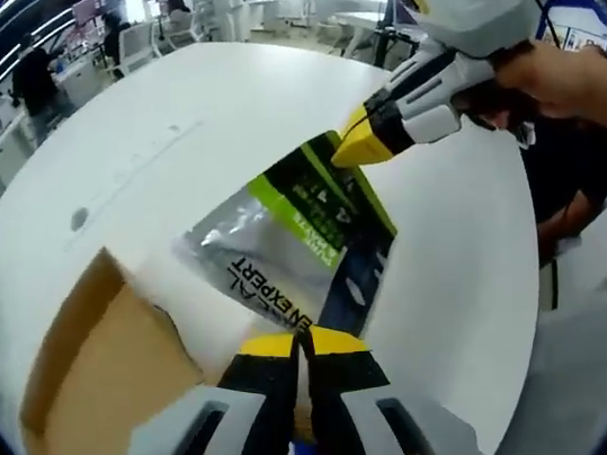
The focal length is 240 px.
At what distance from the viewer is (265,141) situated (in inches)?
11.96

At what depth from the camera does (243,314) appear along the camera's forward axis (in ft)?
0.606

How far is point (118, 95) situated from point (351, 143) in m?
0.707

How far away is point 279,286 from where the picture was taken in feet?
0.441

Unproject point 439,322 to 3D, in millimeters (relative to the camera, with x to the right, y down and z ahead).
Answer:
(127, 89, 183)

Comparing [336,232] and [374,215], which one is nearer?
[336,232]

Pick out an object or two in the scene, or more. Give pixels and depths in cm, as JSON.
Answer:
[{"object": "soft foil pouch", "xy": [295, 250], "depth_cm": 14.8}]

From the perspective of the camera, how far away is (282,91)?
38.9 cm

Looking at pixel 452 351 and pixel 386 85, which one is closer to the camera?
pixel 386 85

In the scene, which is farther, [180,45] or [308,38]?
[308,38]

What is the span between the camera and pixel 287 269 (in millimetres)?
141

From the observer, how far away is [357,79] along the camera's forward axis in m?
0.441

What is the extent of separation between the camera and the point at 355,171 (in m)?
0.191

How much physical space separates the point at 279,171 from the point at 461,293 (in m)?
0.210

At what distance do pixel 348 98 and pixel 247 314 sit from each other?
0.387 meters

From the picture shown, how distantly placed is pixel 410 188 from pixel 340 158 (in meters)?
0.144

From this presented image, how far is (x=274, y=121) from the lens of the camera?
1.086 feet

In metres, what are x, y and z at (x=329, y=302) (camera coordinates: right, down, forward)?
(0.018, 0.051, 0.157)
